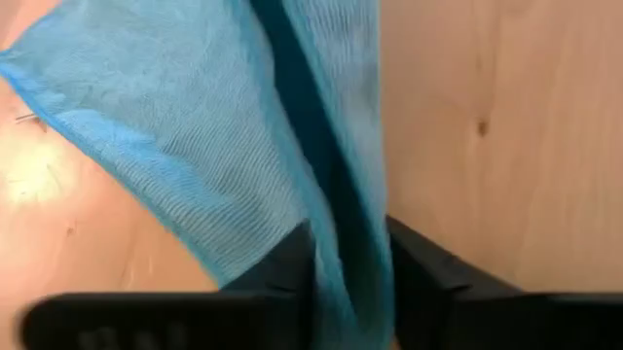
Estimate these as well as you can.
The camera is separated from the surface at (x=2, y=88) by 21.8 cm.
From the camera's viewpoint, the farther of the surface at (x=582, y=139) and the surface at (x=149, y=230) is the surface at (x=149, y=230).
In this photo, of the surface at (x=563, y=221) and the surface at (x=441, y=44), the more distant one is the surface at (x=441, y=44).
In camera coordinates, the surface at (x=85, y=273) has a depth of 14.8 cm.
A string stretched from the surface at (x=582, y=139) to the surface at (x=563, y=221) would measure 2.7 cm.
A straight line from the surface at (x=2, y=88) to the surface at (x=441, y=44) would be 28.4 cm long.
In the real scene, the surface at (x=565, y=52) and the surface at (x=85, y=273) are separated by 21.8 cm, point to point.
The z-distance from the camera to the surface at (x=565, y=52) is 10.7 cm.
